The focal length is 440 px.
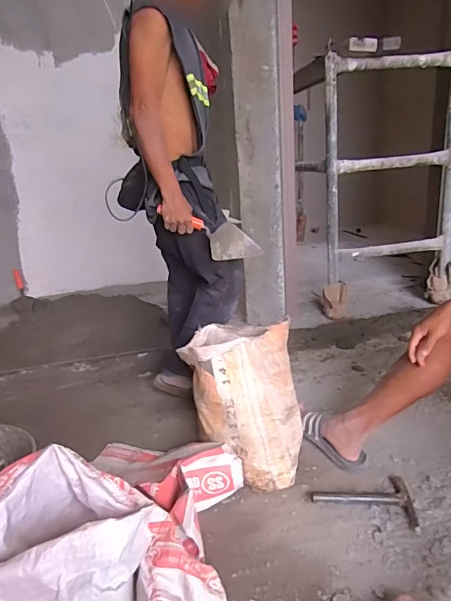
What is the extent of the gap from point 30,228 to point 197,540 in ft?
7.050

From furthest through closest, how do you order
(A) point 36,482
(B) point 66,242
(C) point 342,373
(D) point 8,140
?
(B) point 66,242 → (D) point 8,140 → (C) point 342,373 → (A) point 36,482

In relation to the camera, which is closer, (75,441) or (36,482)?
(36,482)

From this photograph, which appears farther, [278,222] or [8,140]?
[8,140]

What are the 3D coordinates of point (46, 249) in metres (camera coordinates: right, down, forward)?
(-1.058, -0.305, 2.584)

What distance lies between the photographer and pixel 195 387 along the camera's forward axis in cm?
121.8

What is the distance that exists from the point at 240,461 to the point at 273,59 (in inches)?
62.22

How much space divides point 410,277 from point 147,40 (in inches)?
82.56

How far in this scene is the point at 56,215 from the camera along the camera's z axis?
2558 millimetres

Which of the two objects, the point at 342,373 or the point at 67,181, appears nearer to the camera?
the point at 342,373

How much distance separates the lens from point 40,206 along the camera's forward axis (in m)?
2.507

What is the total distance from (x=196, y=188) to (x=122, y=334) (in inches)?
45.30

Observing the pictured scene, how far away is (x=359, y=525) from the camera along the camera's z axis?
39.61 inches

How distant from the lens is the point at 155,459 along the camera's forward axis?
4.100ft

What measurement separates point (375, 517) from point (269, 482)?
0.862 ft

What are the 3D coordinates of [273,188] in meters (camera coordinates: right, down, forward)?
(0.220, -0.511, 1.994)

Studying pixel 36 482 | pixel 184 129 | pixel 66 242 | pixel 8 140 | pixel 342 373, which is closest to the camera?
pixel 36 482

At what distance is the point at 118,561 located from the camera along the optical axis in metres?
0.678

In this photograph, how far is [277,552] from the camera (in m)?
0.958

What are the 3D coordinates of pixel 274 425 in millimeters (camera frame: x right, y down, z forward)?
(129, 333, 1156)

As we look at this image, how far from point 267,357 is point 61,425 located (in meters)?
0.788

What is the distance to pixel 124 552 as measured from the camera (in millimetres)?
694

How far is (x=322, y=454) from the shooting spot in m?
1.234
